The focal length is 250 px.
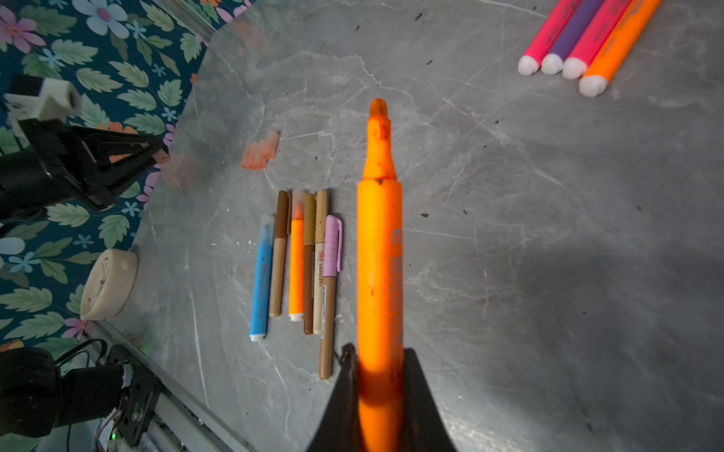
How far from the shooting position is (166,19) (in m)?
0.633

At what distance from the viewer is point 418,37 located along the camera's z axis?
0.898 feet

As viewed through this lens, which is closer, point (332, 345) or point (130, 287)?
point (332, 345)

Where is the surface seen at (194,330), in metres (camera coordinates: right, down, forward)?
(-0.243, 0.139, 0.343)

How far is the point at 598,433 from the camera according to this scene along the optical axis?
0.429ft

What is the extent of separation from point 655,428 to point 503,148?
16.6 cm

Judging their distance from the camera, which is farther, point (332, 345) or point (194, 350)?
point (194, 350)

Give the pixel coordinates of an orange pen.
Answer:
(378, 250)

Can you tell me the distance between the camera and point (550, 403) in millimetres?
143

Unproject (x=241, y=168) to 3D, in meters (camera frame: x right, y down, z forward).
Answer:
(-0.204, -0.075, 0.394)

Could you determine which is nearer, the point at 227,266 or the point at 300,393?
the point at 300,393

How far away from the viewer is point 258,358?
26.8cm

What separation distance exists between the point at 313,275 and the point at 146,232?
1.653ft

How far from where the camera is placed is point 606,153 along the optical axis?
0.159 m

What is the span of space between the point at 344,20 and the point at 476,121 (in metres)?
0.268

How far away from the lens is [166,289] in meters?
0.415

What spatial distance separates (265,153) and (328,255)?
199 mm

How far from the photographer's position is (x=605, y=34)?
0.166 metres
